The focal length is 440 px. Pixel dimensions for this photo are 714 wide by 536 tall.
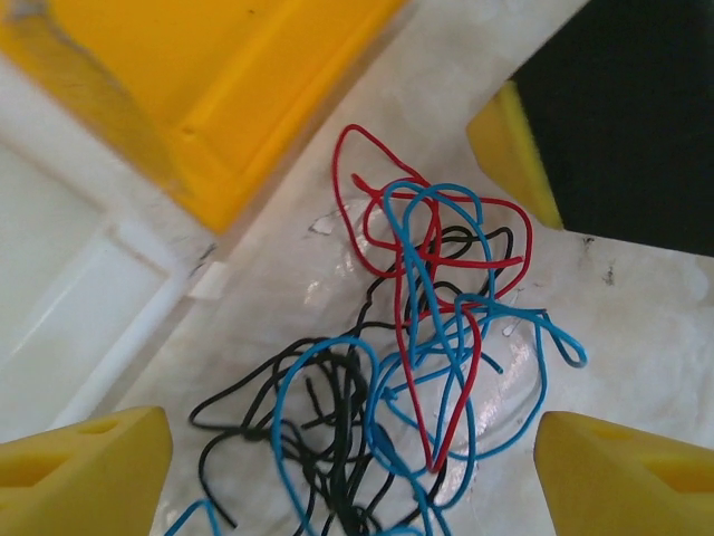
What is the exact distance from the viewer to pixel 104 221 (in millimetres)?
100

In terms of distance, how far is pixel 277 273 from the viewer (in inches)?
5.95

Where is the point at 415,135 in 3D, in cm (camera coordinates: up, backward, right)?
(5.1, -16.6, 2.5)

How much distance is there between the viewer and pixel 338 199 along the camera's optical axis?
0.509 feet

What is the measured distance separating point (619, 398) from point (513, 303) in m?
0.054

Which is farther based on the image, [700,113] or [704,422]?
[704,422]

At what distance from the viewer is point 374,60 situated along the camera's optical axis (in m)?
0.168

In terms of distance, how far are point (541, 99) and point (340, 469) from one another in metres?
0.115

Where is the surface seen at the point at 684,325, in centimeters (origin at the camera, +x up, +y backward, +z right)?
(-2.1, -17.0, 13.1)

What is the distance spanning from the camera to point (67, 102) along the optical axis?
8.2cm

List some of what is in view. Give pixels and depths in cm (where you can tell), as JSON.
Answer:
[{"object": "pale marbled table", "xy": [647, 336], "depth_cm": 16.8}, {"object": "cables", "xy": [430, 324]}]

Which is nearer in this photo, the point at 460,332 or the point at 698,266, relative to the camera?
the point at 460,332

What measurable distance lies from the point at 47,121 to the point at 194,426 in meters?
0.097

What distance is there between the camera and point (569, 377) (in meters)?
0.160

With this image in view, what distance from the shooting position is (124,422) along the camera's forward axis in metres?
0.082

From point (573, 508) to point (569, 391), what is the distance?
0.089m

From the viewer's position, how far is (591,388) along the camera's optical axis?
161 millimetres

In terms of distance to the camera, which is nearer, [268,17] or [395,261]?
[268,17]
